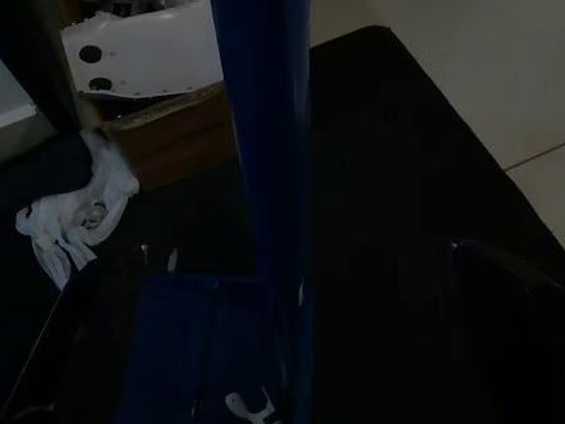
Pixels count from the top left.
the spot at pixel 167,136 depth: 25.7 inches.
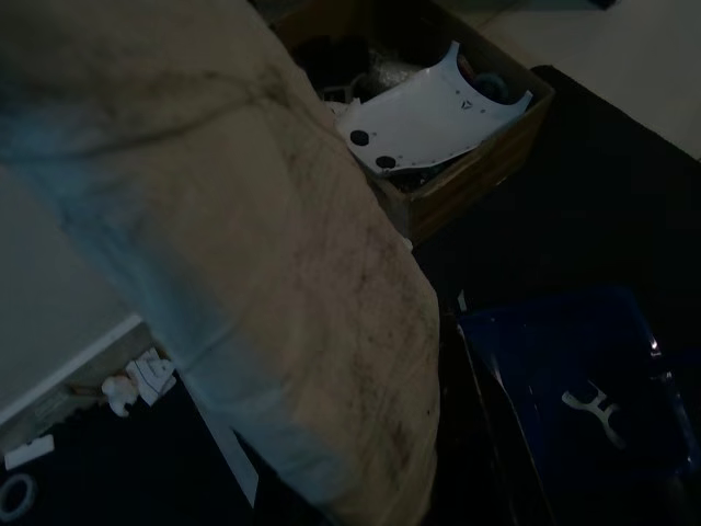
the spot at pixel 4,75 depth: 1.7 inches.
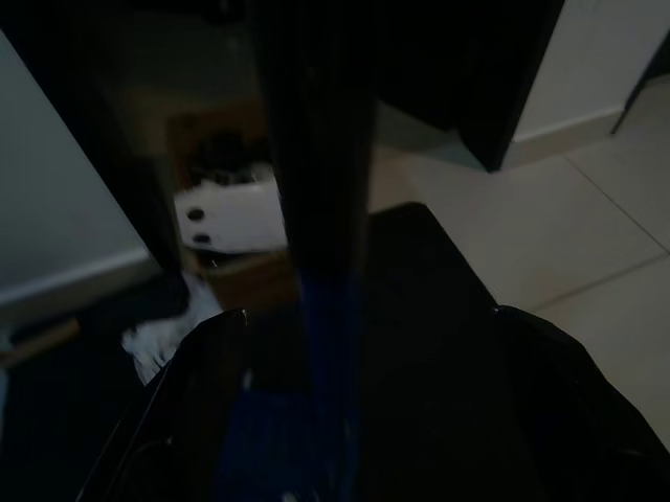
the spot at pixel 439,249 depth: 33.6 inches.
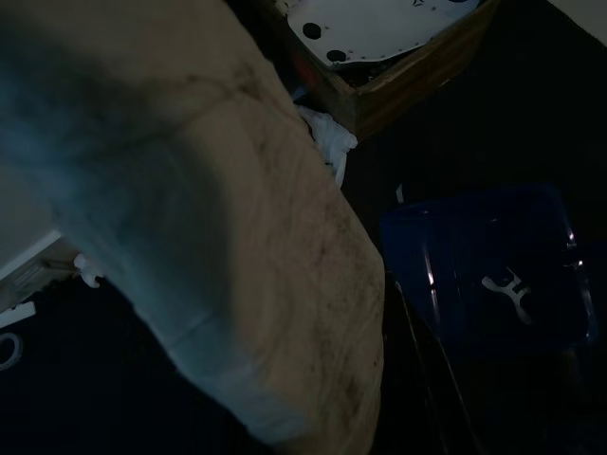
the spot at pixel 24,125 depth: 3.0 inches.
